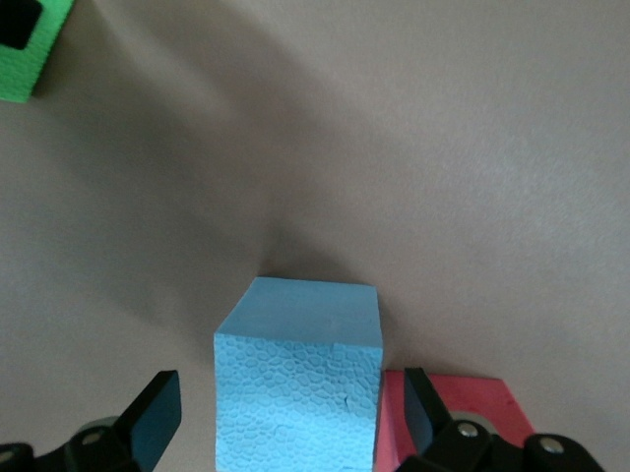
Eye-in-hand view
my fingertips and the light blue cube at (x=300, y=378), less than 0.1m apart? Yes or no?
Yes
